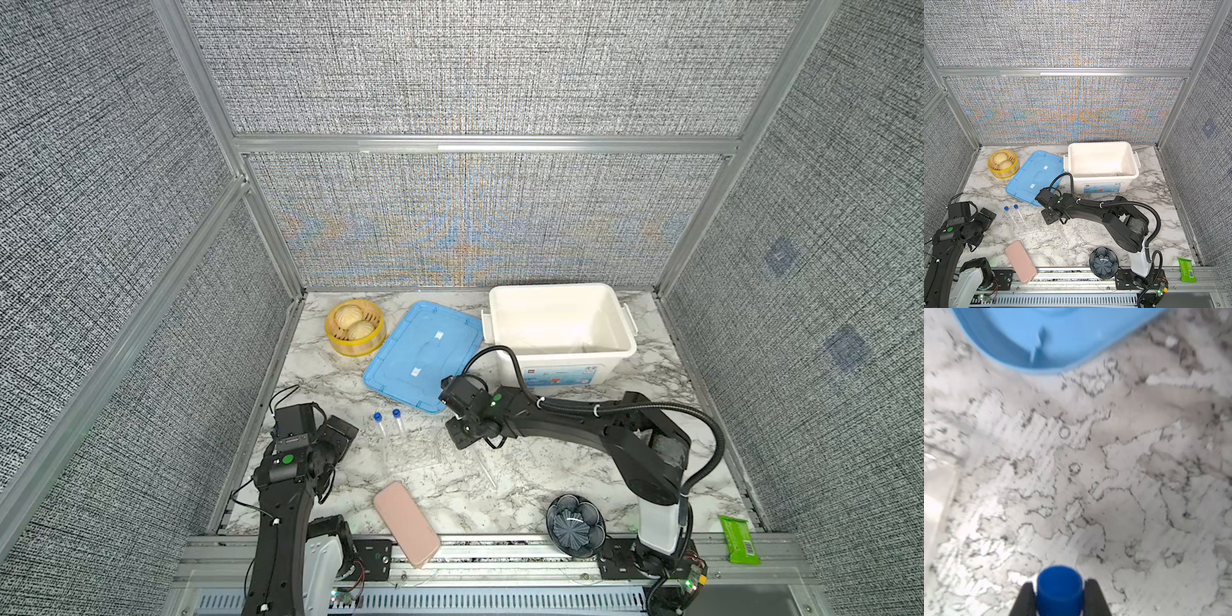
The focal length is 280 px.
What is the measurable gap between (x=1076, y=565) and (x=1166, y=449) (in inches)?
2.51

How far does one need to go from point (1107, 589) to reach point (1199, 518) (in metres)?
0.050

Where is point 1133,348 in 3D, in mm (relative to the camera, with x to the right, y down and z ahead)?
(24, -47, 119)

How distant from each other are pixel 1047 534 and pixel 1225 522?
0.078 meters

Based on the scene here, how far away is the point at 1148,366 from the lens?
0.395 ft

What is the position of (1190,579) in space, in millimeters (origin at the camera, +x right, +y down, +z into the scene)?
(49, 48, 131)

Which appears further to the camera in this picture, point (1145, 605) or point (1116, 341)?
point (1145, 605)

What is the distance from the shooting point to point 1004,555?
12.9 cm

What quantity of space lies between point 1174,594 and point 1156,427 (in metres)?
0.070

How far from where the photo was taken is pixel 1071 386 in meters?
0.121

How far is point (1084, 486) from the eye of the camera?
12.6 centimetres

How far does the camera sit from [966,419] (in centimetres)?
12.3

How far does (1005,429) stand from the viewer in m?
0.123

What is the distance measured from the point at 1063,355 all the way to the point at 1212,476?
8.1 cm

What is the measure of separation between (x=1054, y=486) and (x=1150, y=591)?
2.44 inches

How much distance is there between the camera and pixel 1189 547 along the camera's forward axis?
0.423 feet

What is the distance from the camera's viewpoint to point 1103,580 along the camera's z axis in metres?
0.131

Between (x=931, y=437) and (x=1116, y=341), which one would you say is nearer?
(x=1116, y=341)

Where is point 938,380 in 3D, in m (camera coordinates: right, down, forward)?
(-0.065, -0.036, 0.121)

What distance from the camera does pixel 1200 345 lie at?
12.0 cm
